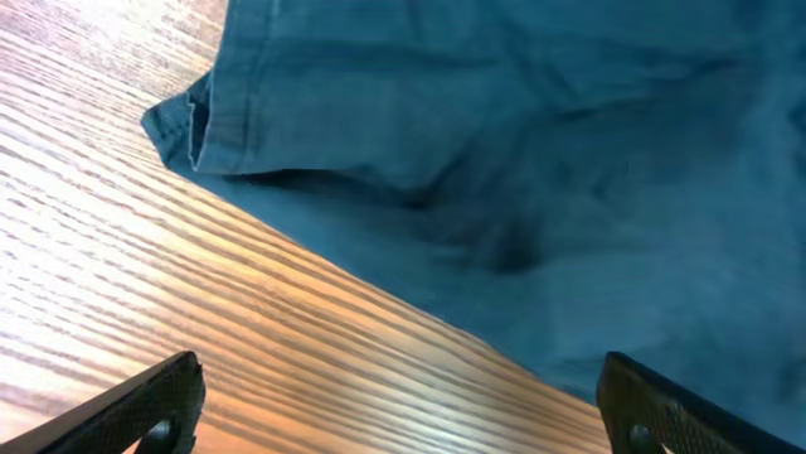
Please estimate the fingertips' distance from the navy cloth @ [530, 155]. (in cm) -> 14.1 cm
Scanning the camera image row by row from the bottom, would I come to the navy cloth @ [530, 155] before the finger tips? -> no
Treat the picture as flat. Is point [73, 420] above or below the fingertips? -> below
